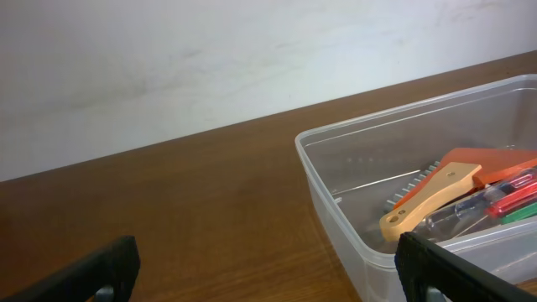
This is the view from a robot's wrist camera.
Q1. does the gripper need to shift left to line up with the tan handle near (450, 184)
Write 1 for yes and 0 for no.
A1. 0

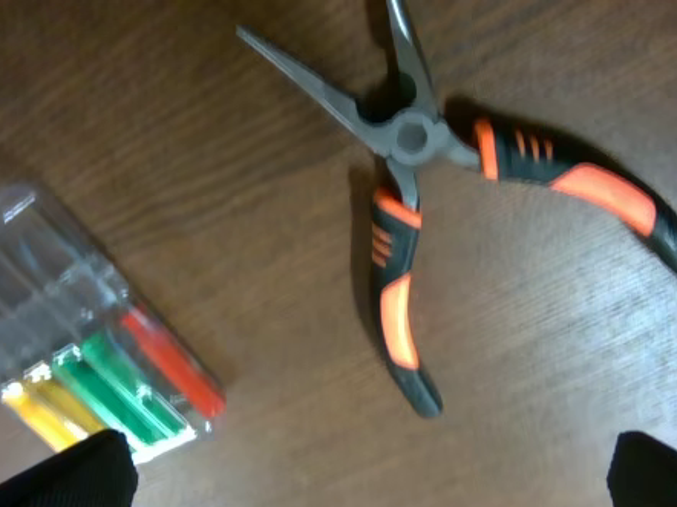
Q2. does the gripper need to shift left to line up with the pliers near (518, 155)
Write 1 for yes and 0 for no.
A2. 0

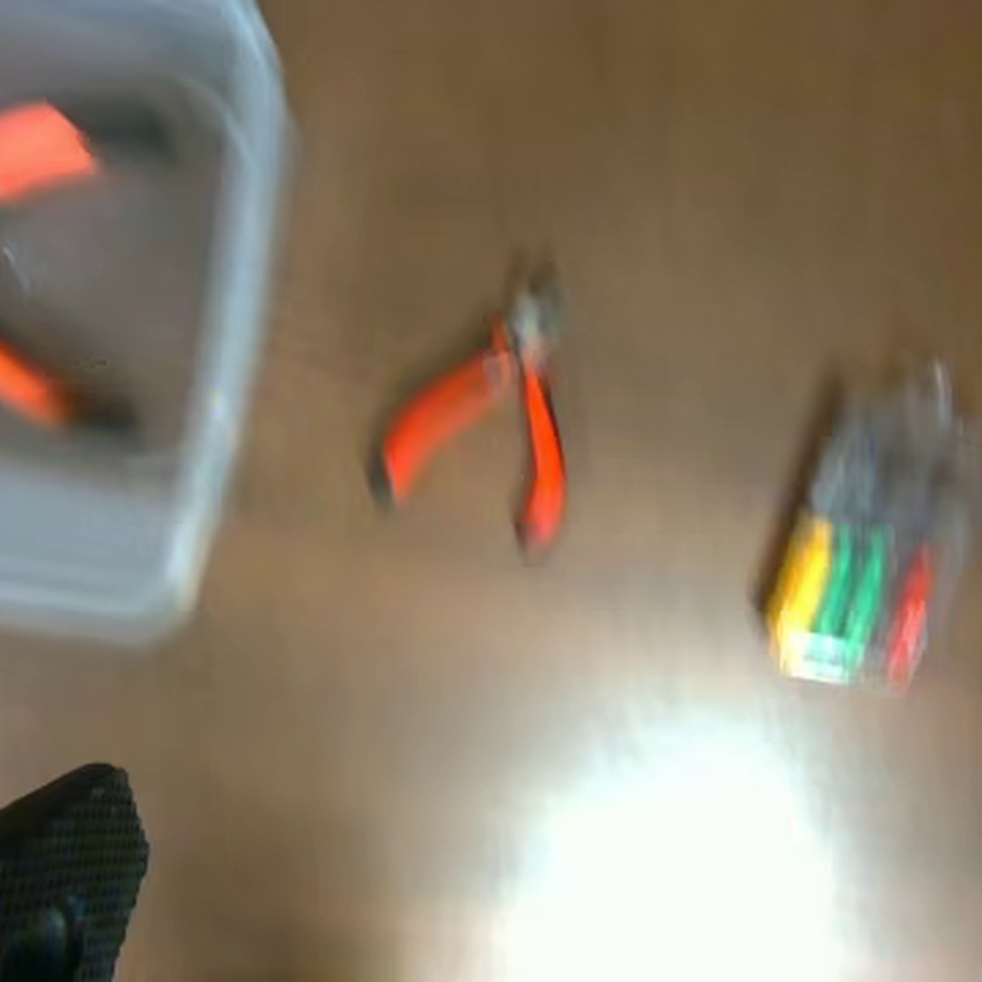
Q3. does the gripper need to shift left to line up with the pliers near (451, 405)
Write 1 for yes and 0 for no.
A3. 1

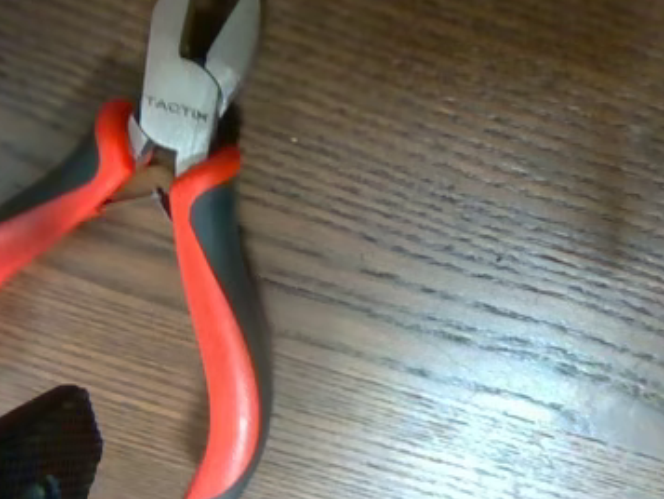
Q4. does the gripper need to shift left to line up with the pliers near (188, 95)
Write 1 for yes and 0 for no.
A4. 1

